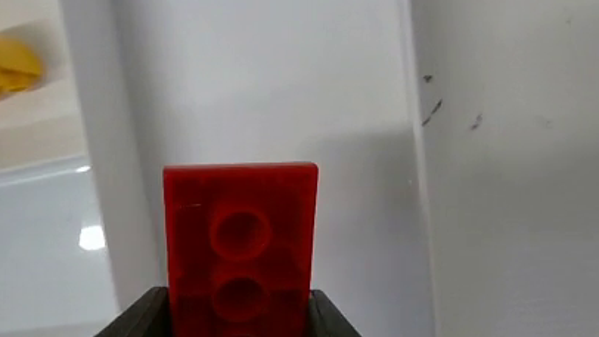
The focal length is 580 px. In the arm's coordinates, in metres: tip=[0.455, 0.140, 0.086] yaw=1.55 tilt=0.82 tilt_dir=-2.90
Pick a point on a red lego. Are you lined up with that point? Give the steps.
Red lego: pixel (241, 219)
Going straight down, the gripper lands at: (236, 303)
Error right in the image ≈ 0.010 m
Error up in the image ≈ 0.023 m
Image right, in the arm's axes = (cos(yaw), sin(yaw)) = (cos(1.55), sin(1.55)) = (0.021, 1.000)
Image up, in the arm's axes = (-sin(yaw), cos(yaw)) = (-1.000, 0.021)
Move = error right · image right + error up · image up = 0.010 · (0.021, 1.000) + 0.023 · (-1.000, 0.021) = (-0.023, 0.010) m
Target = tip + move = (0.455, 0.140) + (-0.023, 0.010) = (0.432, 0.150) m
Distance to move = √((-0.023)² + 0.010²) = 0.025 m
Lined up (within 0.02 m)? 0.025 ≥ 0.02, so no
